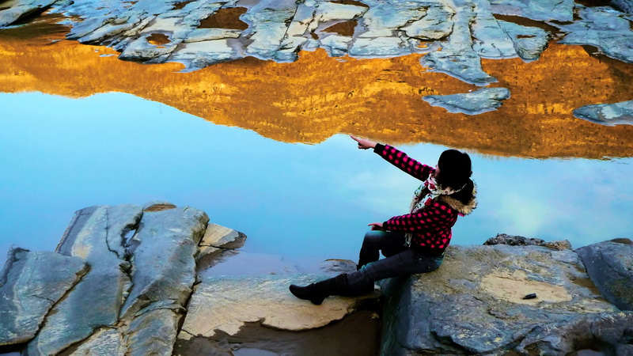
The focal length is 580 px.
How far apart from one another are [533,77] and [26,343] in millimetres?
6200

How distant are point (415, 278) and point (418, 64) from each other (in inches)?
200

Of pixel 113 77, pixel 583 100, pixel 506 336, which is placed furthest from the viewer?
pixel 113 77

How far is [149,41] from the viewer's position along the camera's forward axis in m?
8.71

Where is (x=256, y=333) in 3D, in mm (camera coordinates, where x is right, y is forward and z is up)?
(-327, 3189, -852)

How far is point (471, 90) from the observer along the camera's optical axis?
6746 mm

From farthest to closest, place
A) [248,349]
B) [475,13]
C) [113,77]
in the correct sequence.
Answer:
[475,13]
[113,77]
[248,349]

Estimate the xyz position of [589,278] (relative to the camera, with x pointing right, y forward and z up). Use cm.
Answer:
(147, 312, -54)

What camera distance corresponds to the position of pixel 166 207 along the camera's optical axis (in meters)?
4.30

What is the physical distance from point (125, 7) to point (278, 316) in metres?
8.60

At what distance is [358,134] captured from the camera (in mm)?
5707

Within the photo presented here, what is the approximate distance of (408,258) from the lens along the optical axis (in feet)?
10.0

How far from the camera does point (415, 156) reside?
524 centimetres

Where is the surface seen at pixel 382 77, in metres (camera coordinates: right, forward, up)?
(0.82, 7.19, 1.25)

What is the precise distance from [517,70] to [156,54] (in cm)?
487

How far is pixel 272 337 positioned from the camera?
316 cm

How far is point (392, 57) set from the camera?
7.93 meters

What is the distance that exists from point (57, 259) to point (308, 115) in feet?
10.5

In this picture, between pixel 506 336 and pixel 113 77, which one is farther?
pixel 113 77

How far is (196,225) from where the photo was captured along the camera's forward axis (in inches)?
160

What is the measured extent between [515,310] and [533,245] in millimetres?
980

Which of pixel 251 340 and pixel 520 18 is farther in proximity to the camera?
pixel 520 18

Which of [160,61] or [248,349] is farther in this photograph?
[160,61]
